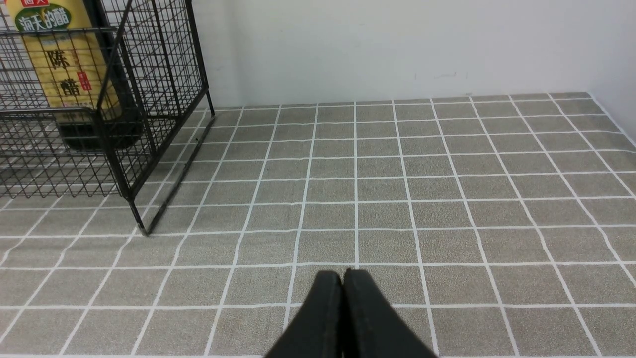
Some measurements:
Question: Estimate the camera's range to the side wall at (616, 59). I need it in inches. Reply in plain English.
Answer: Along the camera's viewing axis, the side wall at (616, 59) is 21 in out.

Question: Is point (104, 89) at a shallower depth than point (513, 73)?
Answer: yes

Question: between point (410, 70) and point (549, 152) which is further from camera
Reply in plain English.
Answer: Measured from the camera, the farther of point (410, 70) and point (549, 152) is point (410, 70).

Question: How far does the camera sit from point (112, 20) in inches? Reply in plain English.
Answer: The camera depth at point (112, 20) is 20 in.

